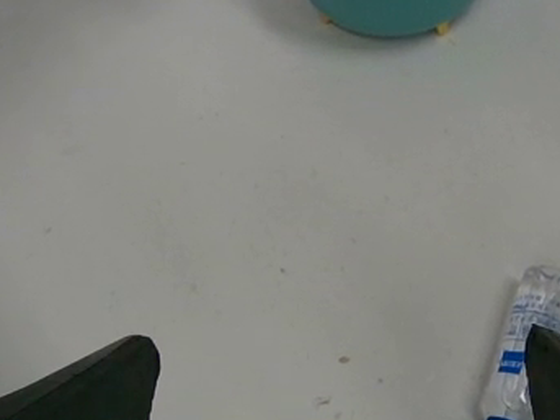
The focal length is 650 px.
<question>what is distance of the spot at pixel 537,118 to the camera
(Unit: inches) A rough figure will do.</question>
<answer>Approx. 17 inches.</answer>
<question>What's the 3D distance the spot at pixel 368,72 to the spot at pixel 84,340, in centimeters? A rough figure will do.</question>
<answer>Approx. 27 centimeters.</answer>
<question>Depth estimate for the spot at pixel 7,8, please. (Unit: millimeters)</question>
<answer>Approx. 570 millimeters.</answer>
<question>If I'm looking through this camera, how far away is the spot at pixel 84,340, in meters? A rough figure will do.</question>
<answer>Approx. 0.41 meters.</answer>
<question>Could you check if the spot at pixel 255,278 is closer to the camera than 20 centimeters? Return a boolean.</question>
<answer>False</answer>
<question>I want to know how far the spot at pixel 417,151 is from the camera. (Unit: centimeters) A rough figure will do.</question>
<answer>Approx. 43 centimeters.</answer>
